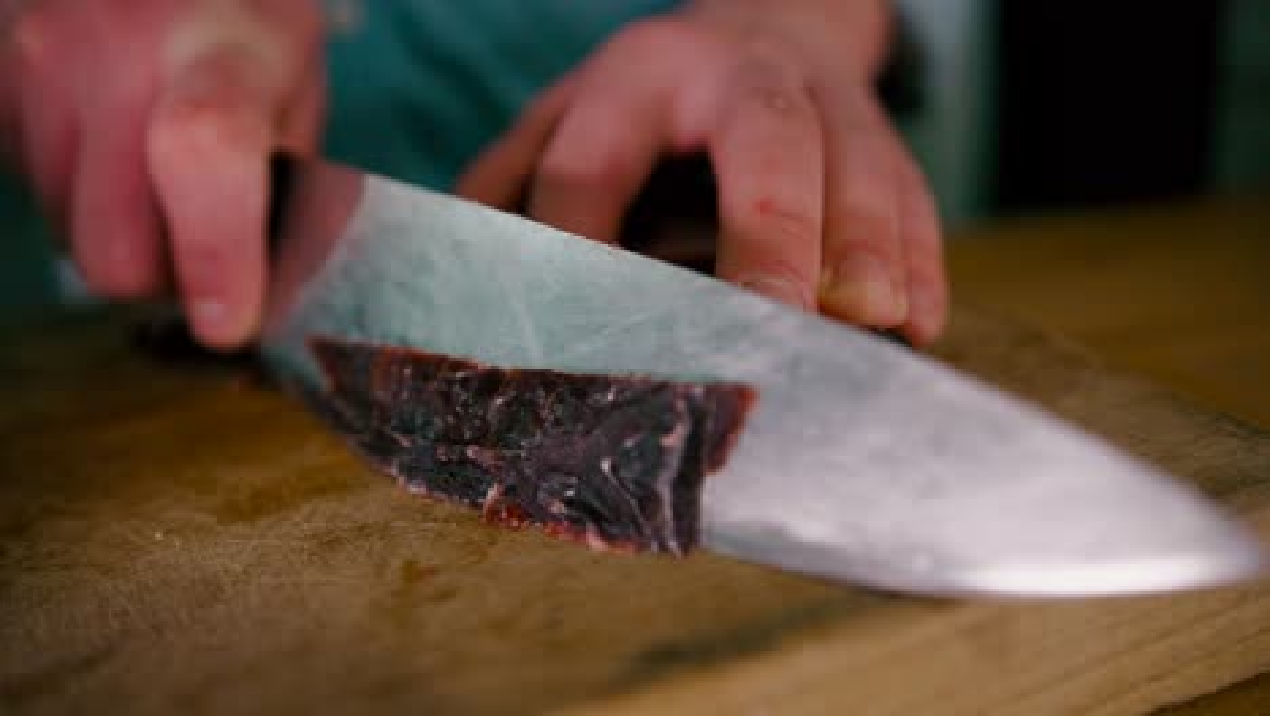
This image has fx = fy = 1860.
Measured across, the raw steak near (538, 440) comes to three centimetres.
The range from the camera to the raw steak near (538, 440) is thirty-five centimetres.
The width of the knife near (807, 435) is four centimetres.
The knife near (807, 435) lies at roughly thirty-two centimetres from the camera.
